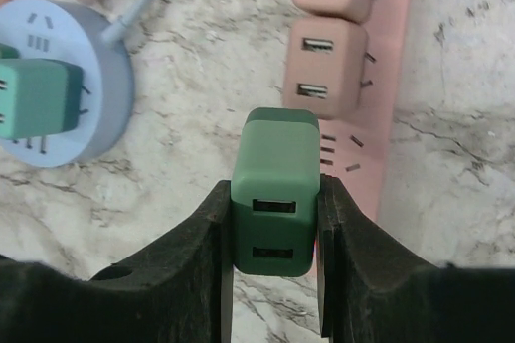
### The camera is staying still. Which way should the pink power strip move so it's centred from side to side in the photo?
left

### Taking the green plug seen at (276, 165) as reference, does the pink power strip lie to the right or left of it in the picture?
right

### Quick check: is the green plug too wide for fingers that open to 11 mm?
yes

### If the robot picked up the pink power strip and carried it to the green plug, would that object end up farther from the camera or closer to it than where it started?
closer

